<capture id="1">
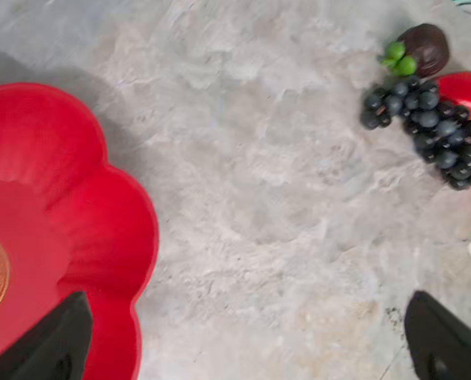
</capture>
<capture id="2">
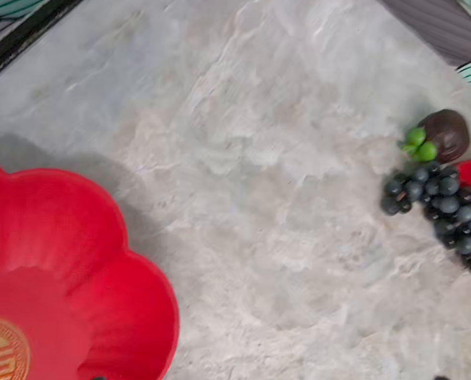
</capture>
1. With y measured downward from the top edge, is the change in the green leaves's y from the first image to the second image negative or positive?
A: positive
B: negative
A
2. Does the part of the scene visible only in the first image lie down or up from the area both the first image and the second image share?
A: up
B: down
B
